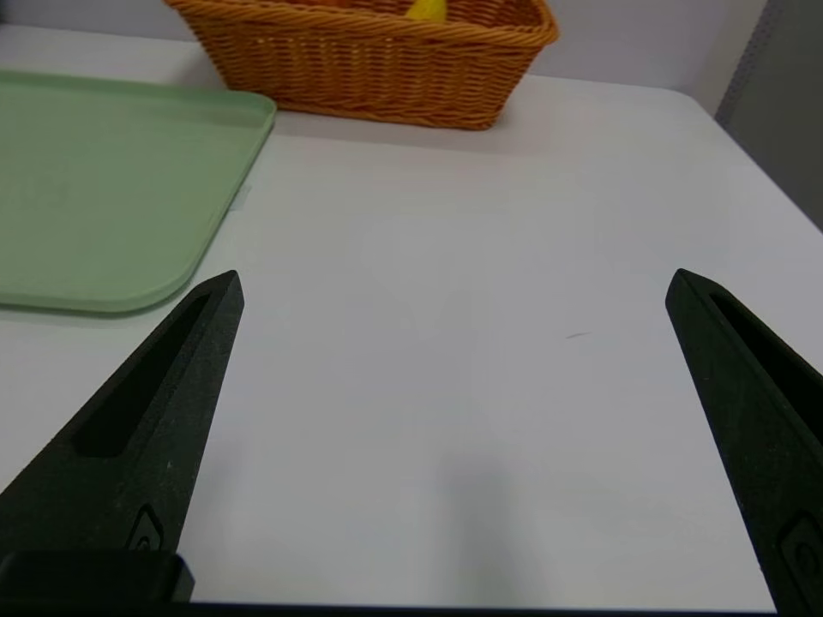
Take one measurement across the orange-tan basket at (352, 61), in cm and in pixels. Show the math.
Actual span ~ 24.3 cm
Opposite edges: (214, 64), (529, 64)
Span in the image = 529 - 214 = 315 px
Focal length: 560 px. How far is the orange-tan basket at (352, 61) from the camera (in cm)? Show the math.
Depth = focal length * actual span / span in the image = 560 * 24.3 / 315 = 43.2 cm
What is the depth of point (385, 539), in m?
0.196
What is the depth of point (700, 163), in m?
0.458
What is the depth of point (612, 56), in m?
0.580
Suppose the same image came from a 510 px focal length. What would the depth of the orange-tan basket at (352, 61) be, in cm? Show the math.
Depth = focal length * actual span / span in the image = 510 * 24.3 / 315 = 39.3 cm
